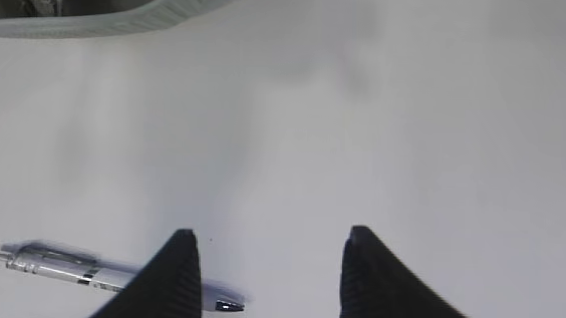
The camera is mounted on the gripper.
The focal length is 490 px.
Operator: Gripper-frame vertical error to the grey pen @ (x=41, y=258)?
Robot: 4.3 inches down
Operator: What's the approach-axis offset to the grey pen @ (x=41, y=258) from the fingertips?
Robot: approx. 5.3 inches
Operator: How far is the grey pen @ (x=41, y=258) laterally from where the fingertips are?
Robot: 5.1 inches left
